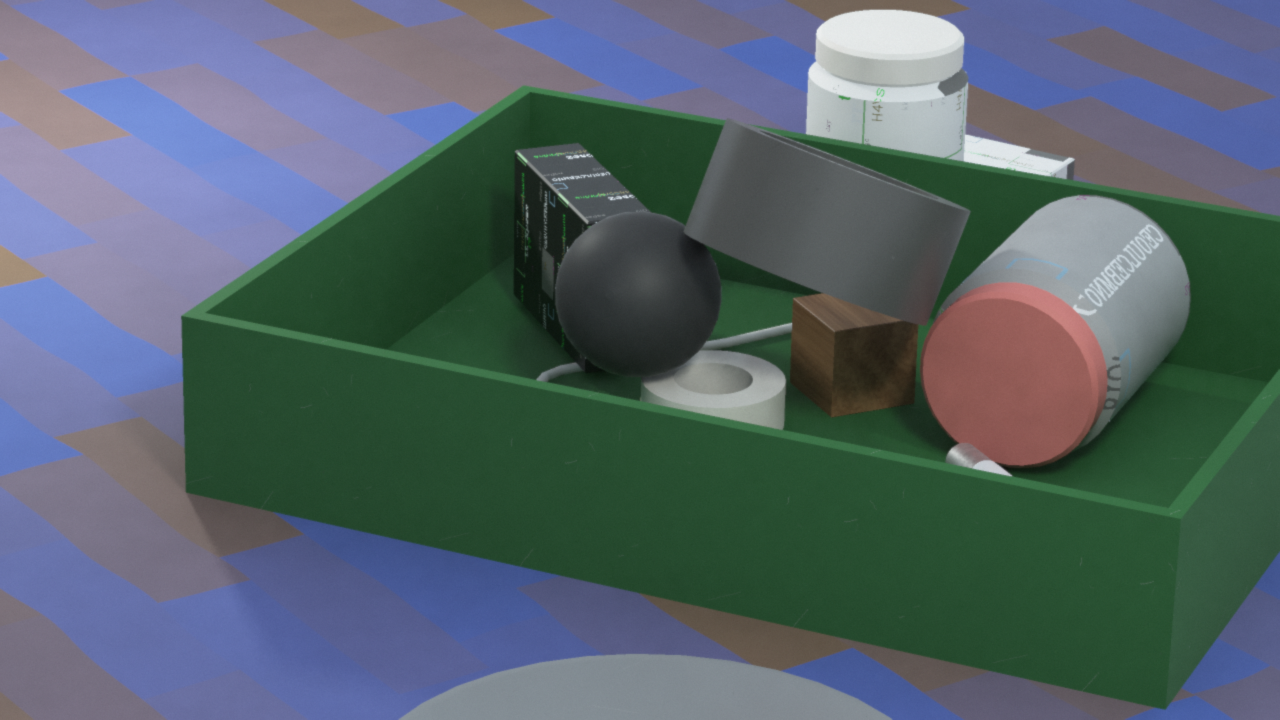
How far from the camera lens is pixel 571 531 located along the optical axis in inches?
60.00

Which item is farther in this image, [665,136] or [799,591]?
[665,136]

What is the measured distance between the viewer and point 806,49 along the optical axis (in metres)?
2.101

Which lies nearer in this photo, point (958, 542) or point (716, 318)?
point (958, 542)

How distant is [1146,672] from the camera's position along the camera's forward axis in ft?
4.732

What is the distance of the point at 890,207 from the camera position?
156.1cm

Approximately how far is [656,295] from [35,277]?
0.334 meters

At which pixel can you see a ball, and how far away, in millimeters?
(638, 294), 1602 millimeters

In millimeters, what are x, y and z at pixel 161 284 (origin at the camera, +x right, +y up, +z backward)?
(-210, 33, -1790)

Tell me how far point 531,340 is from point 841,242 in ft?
0.708

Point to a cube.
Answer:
(851, 356)

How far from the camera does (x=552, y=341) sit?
1.733 m

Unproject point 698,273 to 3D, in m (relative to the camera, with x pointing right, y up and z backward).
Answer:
(0.023, 0.034, -1.613)

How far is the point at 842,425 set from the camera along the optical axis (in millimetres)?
1658

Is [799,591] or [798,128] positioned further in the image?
[798,128]

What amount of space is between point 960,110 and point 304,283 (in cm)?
31.2

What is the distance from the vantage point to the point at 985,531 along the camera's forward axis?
1.449 m

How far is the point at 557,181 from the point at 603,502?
233 millimetres

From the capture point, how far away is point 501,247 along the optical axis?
181.0cm
